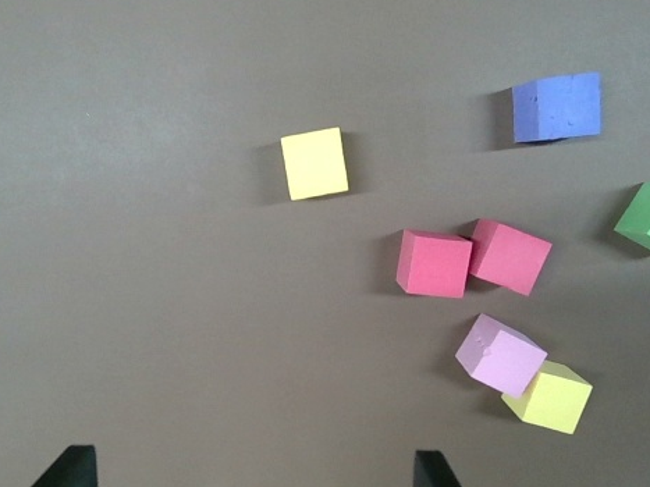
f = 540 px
(1) Quick one: depth of pixel (x=301, y=416), in mm? Roughly is fine. Format: JSON
Solution: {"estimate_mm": 645}
(2) Could you estimate how far pixel (x=3, y=309) is from the camera, in mm? Roughly is fine. Format: JSON
Solution: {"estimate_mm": 611}
(3) How far is pixel (x=153, y=155) to pixel (x=525, y=362), in mm? Roughly is fine. Format: JSON
Solution: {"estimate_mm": 461}
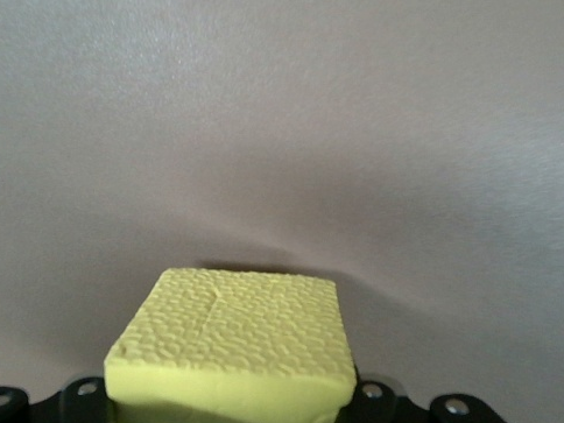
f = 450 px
(4) Quick one: depth of pixel (x=242, y=316), in mm? Roughly is fine. Format: JSON
Solution: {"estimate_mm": 130}
(5) Could you estimate how far pixel (x=276, y=204) is from the camera, in mm? Roughly is fine. Format: JSON
Solution: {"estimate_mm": 178}
(6) How far is pixel (x=499, y=224) to pixel (x=120, y=162), in mm? Roughly is fine. Format: JSON
Solution: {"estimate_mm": 151}
